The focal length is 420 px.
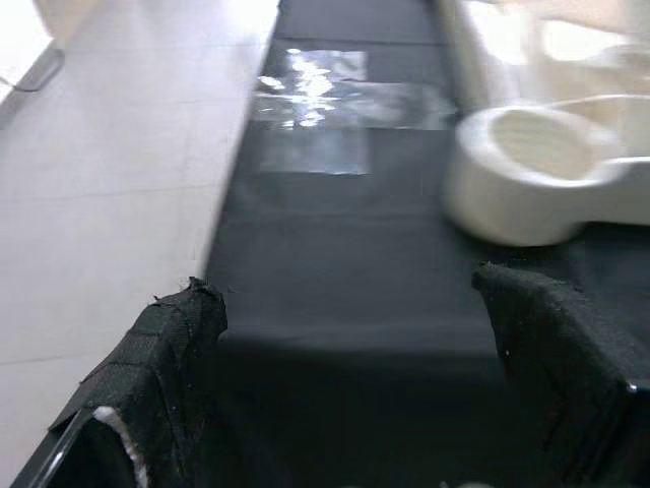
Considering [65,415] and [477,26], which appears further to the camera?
[477,26]

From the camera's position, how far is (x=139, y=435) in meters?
0.062

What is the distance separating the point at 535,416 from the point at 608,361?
2.2 centimetres

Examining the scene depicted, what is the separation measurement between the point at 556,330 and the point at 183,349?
0.221ft

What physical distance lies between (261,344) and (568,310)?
0.075m

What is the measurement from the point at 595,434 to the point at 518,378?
0.020 metres

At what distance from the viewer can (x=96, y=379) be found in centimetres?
6.4

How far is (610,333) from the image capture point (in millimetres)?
66

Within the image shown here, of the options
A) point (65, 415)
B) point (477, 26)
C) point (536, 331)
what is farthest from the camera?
point (477, 26)

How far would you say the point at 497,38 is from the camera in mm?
251

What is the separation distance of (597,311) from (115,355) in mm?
84

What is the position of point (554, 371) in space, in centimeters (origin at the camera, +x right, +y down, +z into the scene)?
(3.9, 2.2, 7.2)

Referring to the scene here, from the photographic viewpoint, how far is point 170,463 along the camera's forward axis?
0.072 m

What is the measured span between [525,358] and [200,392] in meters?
0.066

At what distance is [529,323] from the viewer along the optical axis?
0.264ft

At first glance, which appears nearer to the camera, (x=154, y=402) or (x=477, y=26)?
(x=154, y=402)

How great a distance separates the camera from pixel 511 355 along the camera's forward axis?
0.086 metres

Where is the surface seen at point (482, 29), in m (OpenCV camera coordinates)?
(0.096, -0.137, 0.260)

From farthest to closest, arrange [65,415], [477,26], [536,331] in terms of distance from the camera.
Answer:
[477,26] → [536,331] → [65,415]

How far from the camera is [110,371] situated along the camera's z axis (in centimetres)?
6.5

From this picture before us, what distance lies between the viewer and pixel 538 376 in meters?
0.076

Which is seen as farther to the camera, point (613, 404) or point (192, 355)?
point (192, 355)

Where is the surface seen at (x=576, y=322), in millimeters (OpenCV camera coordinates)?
(41, 13, 69)
